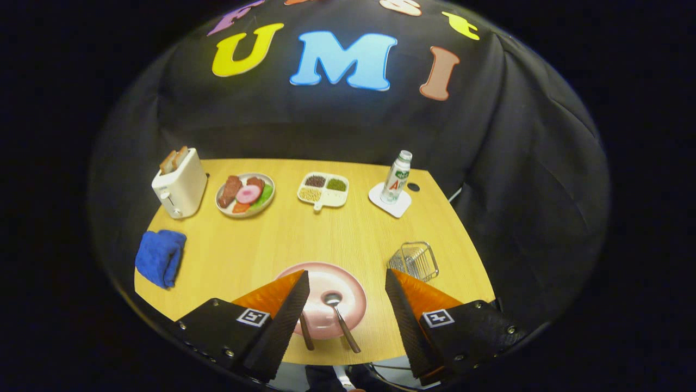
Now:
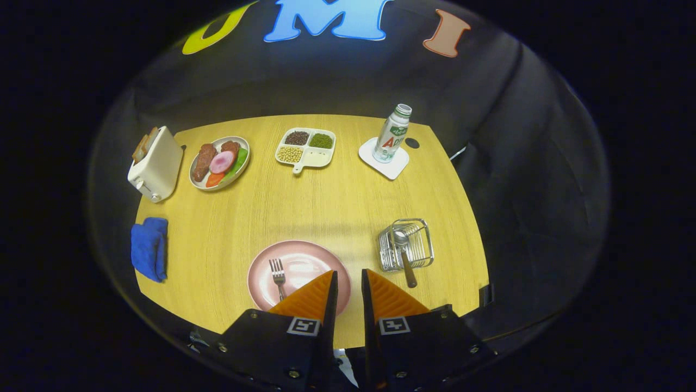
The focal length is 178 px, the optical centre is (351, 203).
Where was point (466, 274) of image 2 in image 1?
[472, 292]
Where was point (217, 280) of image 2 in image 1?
[233, 295]
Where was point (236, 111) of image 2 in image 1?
[259, 151]
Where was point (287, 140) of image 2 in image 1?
[307, 182]
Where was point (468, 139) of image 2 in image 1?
[463, 179]
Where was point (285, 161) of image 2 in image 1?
[306, 200]
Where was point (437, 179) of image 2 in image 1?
[437, 216]
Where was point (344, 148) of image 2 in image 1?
[356, 191]
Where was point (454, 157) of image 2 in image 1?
[452, 199]
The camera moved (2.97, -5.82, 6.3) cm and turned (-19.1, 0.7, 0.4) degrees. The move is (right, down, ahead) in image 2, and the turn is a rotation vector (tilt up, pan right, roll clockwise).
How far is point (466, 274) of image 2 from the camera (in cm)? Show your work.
In image 1: (472, 292)
Lens distortion: too large to triangulate
Estimated depth ≈ 36.1 cm
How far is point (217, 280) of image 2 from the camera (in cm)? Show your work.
In image 1: (233, 295)
Lens distortion: too large to triangulate
Estimated depth ≈ 26.6 cm
